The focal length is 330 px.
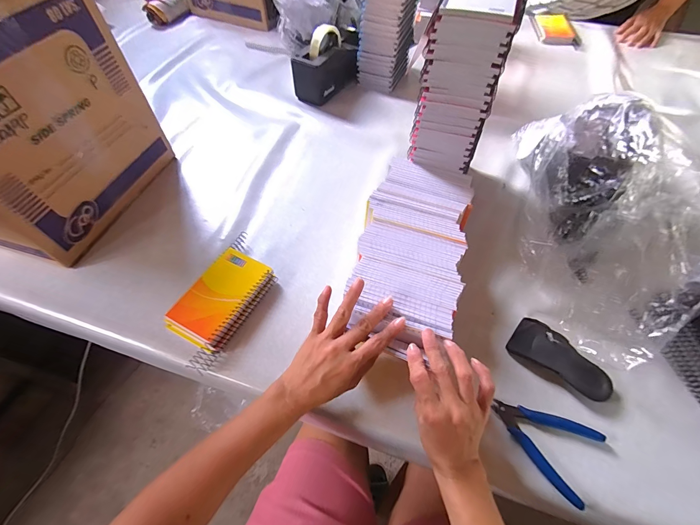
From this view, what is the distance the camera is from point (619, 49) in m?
0.867

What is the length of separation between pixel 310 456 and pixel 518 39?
3.582 feet

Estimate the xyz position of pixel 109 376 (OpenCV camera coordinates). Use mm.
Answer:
(-818, 386, 1120)

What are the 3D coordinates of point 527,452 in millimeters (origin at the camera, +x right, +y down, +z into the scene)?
(197, 211, 367)

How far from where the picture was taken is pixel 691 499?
343mm

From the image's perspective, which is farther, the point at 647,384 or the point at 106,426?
the point at 106,426

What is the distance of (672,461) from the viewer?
0.360 m

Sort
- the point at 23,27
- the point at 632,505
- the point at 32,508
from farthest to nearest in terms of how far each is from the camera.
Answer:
1. the point at 32,508
2. the point at 23,27
3. the point at 632,505

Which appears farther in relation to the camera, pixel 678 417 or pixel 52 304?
pixel 52 304

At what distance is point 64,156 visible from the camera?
455 mm

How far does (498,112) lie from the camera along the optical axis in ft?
2.388

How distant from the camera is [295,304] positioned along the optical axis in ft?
1.572

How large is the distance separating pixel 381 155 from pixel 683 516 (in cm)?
63.0

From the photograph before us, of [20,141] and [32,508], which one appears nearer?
[20,141]

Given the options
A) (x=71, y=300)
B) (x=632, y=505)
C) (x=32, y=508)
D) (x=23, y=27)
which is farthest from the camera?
(x=32, y=508)

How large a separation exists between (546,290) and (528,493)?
9.82 inches

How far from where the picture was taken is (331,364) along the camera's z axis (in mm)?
346

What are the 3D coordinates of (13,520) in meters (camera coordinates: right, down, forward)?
(-0.984, 0.754, 0.964)

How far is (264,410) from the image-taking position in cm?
34.5

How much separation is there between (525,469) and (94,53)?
2.487 ft

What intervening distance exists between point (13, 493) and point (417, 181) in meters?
1.524

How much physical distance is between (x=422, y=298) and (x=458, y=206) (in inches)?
6.49

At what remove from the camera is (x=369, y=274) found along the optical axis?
16.23 inches
